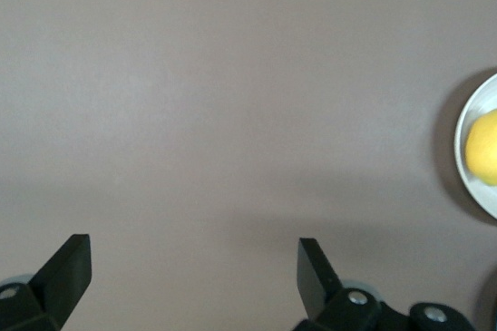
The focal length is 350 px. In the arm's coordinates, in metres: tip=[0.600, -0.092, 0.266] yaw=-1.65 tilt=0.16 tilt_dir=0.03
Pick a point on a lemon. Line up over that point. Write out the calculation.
Lemon: pixel (487, 148)
Spot straight below the gripper: (213, 187)
Offset right in the image ≈ 0.294 m
Offset up in the image ≈ 0.042 m
Image right, in the arm's axes = (cos(yaw), sin(yaw)) = (cos(-1.65), sin(-1.65)) = (-0.079, -0.997)
Image up, in the arm's axes = (-sin(yaw), cos(yaw)) = (0.997, -0.079)
Move = offset right * image right + offset up * image up = 0.294 * (-0.079, -0.997) + 0.042 * (0.997, -0.079) = (0.019, -0.296) m
New position = tip + move = (0.600, -0.092) + (0.019, -0.296) = (0.619, -0.388) m
Length of the move = sqrt(0.019^2 + (-0.296)^2) = 0.297 m
Lined up to begin with (within 0.02 m)? 0.297 >= 0.02, so no
